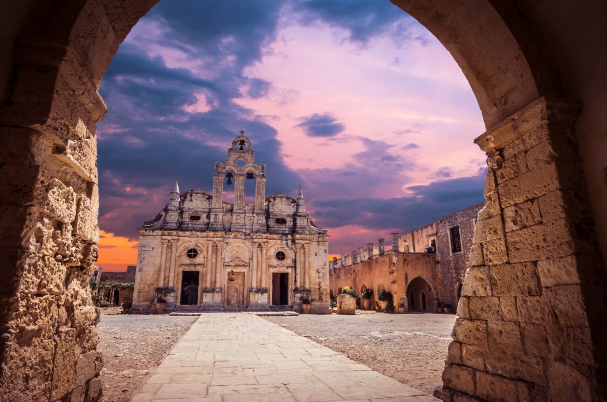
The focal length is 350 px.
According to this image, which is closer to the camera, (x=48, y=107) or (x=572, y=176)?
(x=48, y=107)

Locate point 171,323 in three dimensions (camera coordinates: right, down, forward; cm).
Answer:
(-544, 502, 1416)

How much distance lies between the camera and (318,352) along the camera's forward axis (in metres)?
5.67

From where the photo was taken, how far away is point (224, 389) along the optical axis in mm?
3525

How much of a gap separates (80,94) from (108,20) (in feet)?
2.20

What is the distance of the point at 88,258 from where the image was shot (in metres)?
2.75

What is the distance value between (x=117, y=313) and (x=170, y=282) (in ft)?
12.6

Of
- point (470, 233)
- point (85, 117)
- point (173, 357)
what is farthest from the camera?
point (470, 233)

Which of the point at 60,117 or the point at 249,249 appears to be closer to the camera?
the point at 60,117

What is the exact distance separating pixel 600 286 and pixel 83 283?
3.85 meters

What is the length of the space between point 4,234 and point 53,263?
0.43m

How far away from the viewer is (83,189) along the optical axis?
274cm

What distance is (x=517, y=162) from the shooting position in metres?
3.18

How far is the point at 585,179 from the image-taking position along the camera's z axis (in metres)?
2.83

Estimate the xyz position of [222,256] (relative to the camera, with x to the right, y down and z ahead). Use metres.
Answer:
(-5.76, 3.92, 24.52)

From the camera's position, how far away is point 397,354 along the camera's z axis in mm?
6473

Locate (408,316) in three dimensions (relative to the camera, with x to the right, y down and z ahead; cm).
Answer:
(562, 630, 1934)

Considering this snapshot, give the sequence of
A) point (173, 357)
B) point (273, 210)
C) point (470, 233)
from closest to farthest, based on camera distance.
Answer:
point (173, 357)
point (470, 233)
point (273, 210)

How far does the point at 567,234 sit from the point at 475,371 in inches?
56.4

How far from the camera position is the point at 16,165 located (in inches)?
77.4

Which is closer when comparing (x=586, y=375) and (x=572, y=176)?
(x=586, y=375)

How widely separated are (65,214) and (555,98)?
373 centimetres

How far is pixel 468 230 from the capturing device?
73.9 feet
